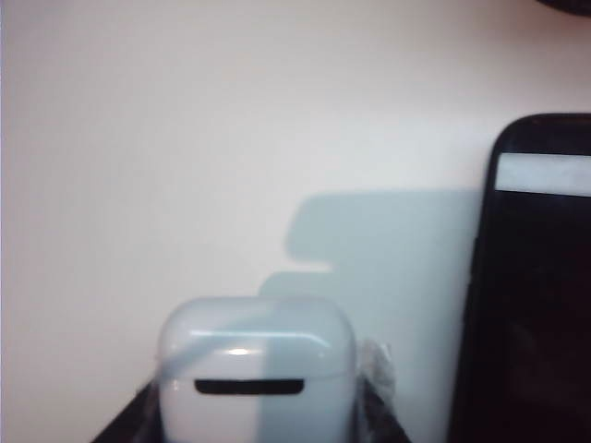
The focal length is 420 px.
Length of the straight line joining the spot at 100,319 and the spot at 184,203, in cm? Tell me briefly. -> Going straight from the spot at 100,319 to the spot at 184,203 covers 6.1 cm.
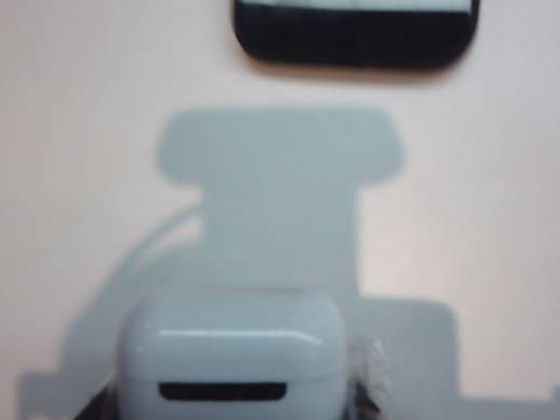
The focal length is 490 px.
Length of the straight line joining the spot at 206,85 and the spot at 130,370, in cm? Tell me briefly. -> Going straight from the spot at 206,85 to the spot at 130,370 covers 11.5 cm.
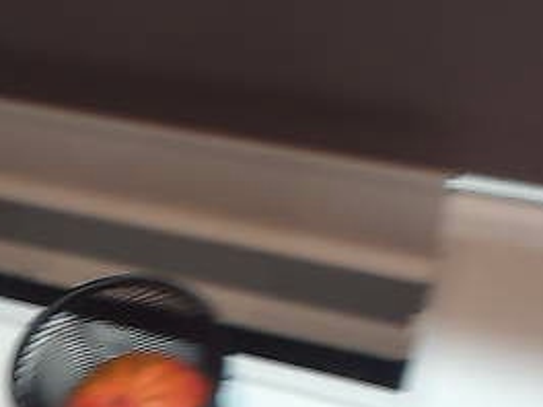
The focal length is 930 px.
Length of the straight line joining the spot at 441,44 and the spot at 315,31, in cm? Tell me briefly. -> Going straight from the spot at 441,44 to the spot at 315,31 covers 6.2 cm.
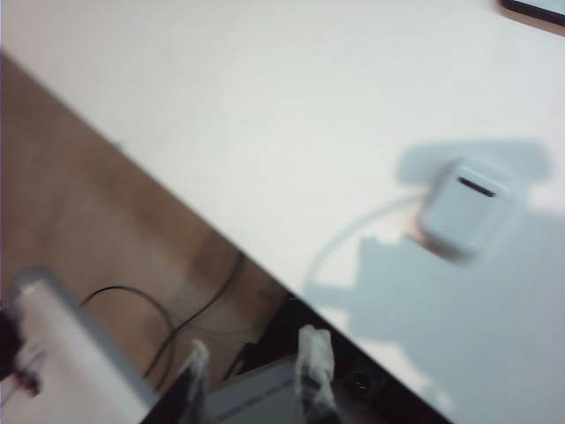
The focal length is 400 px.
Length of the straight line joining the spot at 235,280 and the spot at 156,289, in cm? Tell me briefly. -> Going straight from the spot at 235,280 to the spot at 156,289 covers 25.6 cm.
